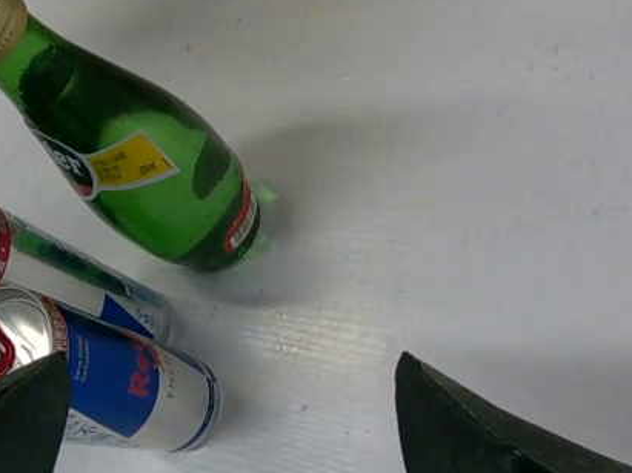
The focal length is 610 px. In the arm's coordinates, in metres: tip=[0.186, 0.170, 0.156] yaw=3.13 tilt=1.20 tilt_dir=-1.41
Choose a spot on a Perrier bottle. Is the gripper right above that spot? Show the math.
Perrier bottle: pixel (137, 154)
Where the gripper would land: (373, 423)
Error right in the image ≈ -0.062 m
Error up in the image ≈ 0.096 m
Image right, in the arm's axes = (cos(yaw), sin(yaw)) = (cos(3.13), sin(3.13)) = (-1.000, 0.012)
Image up, in the arm's axes = (-sin(yaw), cos(yaw)) = (-0.012, -1.000)
Move = error right · image right + error up · image up = -0.062 · (-1.000, 0.012) + 0.096 · (-0.012, -1.000) = (0.061, -0.097) m
New position = tip + move = (0.186, 0.170) + (0.061, -0.097) = (0.247, 0.073) m
Length of the move = √(0.061² + (-0.097)²) = 0.115 m
Lined up (within 0.02 m)? 0.115 ≥ 0.02, so no
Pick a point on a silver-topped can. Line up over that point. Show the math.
Silver-topped can: pixel (143, 393)
Where the gripper would land: (373, 423)
Error right in the image ≈ -0.077 m
Error up in the image ≈ 0.008 m
Image right, in the arm's axes = (cos(yaw), sin(yaw)) = (cos(3.13), sin(3.13)) = (-1.000, 0.012)
Image up, in the arm's axes = (-sin(yaw), cos(yaw)) = (-0.012, -1.000)
Move = error right · image right + error up · image up = -0.077 · (-1.000, 0.012) + 0.008 · (-0.012, -1.000) = (0.077, -0.009) m
New position = tip + move = (0.186, 0.170) + (0.077, -0.009) = (0.263, 0.161) m
Length of the move = √(0.077² + (-0.009)²) = 0.078 m
Lined up already (within 0.02 m)? 0.078 ≥ 0.02, so no
